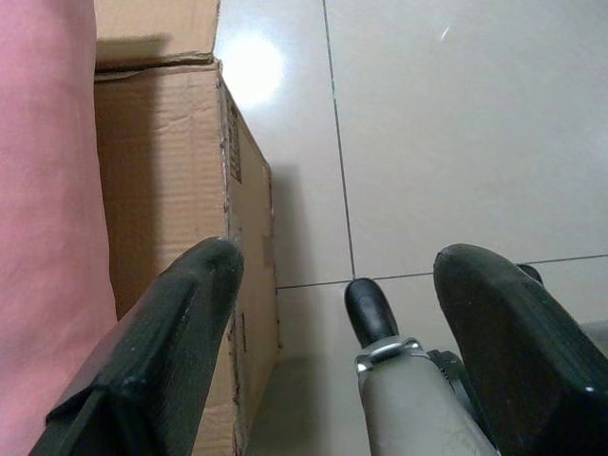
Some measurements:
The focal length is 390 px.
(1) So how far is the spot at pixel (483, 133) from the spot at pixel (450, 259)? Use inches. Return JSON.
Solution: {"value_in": 25.8}
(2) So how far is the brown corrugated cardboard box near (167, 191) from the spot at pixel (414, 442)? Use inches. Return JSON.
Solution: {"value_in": 9.7}
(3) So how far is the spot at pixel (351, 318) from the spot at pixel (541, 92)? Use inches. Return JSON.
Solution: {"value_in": 20.3}
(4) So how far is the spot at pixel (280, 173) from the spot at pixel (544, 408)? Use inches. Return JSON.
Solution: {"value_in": 25.1}
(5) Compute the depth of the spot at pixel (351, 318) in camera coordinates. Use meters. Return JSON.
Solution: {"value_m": 0.623}
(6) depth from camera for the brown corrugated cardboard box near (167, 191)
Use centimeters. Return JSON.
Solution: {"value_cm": 30.4}
